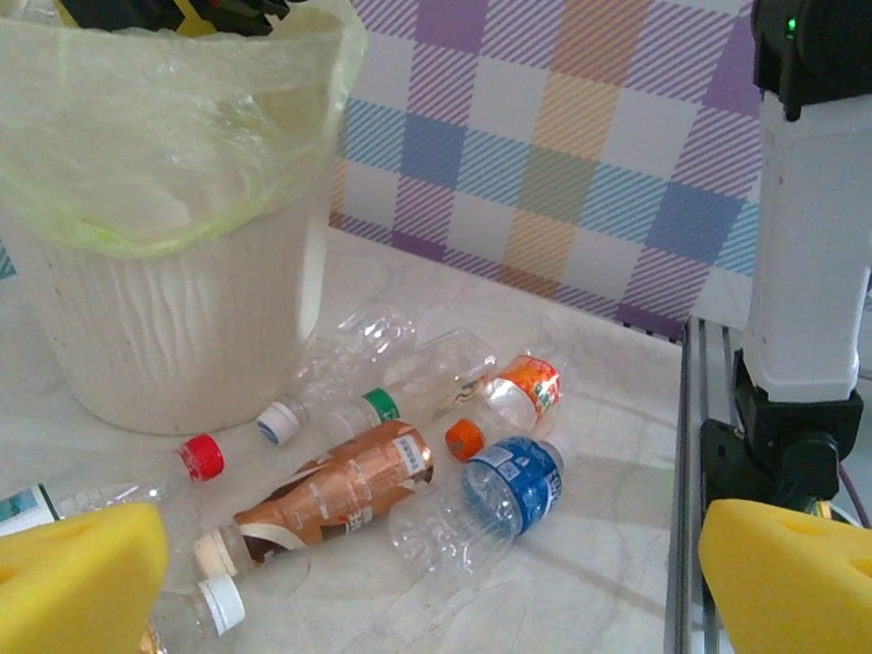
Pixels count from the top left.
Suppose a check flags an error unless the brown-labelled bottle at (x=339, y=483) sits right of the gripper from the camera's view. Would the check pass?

no

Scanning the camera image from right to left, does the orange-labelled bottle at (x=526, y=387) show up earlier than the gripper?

yes

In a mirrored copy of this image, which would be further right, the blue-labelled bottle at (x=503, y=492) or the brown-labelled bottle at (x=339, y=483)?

the brown-labelled bottle

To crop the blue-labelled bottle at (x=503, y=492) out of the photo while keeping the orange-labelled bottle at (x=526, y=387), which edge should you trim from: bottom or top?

bottom

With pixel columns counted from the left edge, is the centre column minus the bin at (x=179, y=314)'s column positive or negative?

positive

